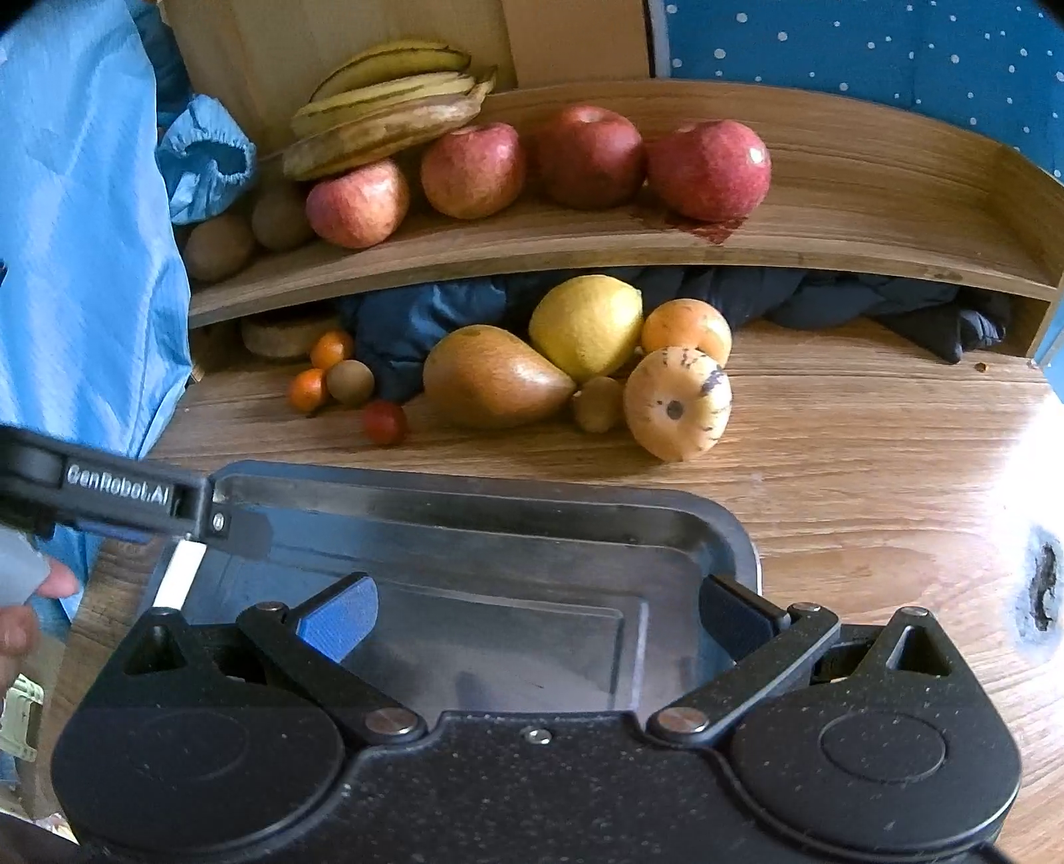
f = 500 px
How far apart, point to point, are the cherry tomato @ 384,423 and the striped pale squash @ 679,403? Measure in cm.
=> 14.9 cm
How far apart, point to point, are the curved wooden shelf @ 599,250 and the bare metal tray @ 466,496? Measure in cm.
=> 14.1 cm
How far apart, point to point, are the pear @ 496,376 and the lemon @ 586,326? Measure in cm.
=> 5.1 cm
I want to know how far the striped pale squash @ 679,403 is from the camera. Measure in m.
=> 0.205 m
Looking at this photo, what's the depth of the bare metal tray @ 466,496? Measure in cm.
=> 22.0 cm
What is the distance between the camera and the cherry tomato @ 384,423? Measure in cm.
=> 25.5 cm
